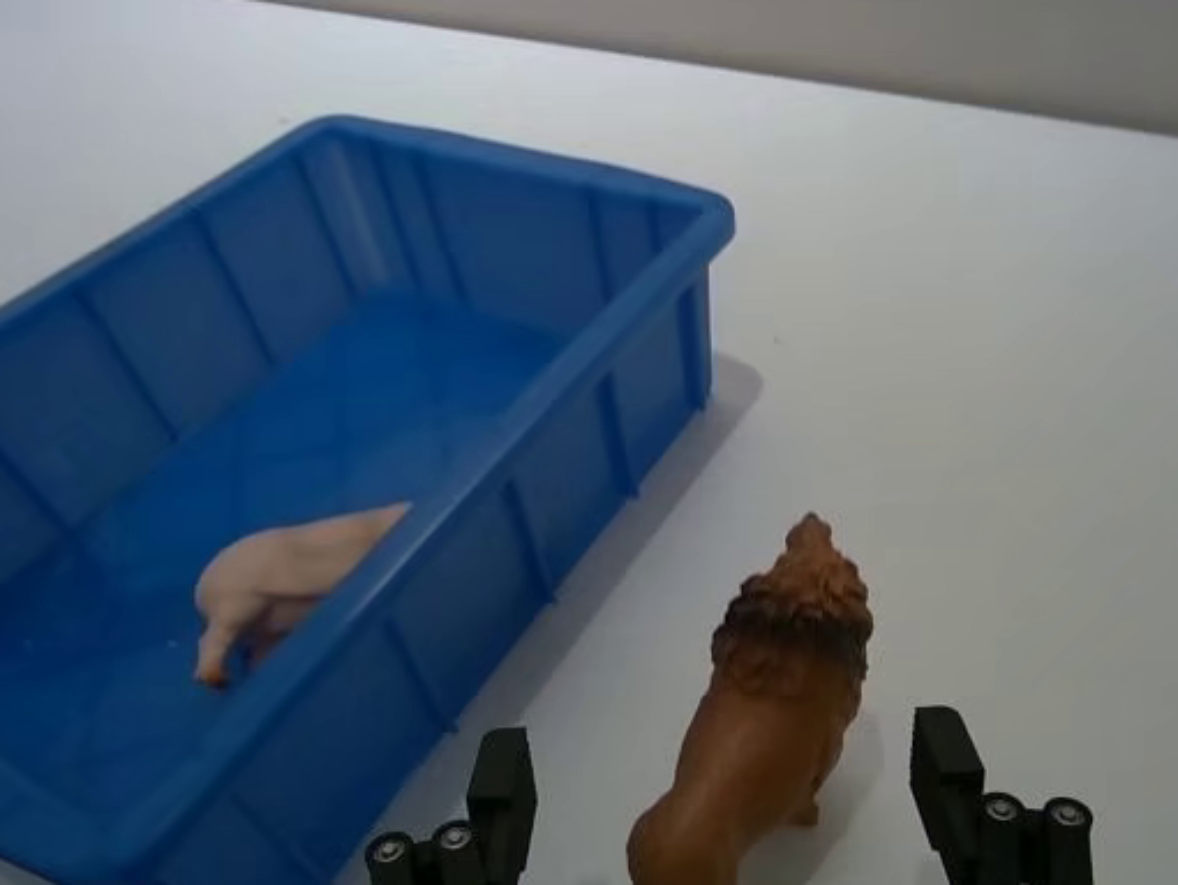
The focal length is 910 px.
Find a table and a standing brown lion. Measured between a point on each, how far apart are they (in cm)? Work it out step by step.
Table: at (1162, 419), depth: about 30.8 cm
Standing brown lion: at (772, 675), depth: about 18.4 cm
Difference across the image: about 15.7 cm
Depth difference = 30.8 - 18.4 = 12.4 cm
Total distance = sqrt(difference across the image^2 + depth difference^2) = sqrt(15.7^2 + 12.4^2) = 20.0 cm
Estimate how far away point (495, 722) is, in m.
0.246
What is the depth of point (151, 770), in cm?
24.0
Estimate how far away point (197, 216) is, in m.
0.301
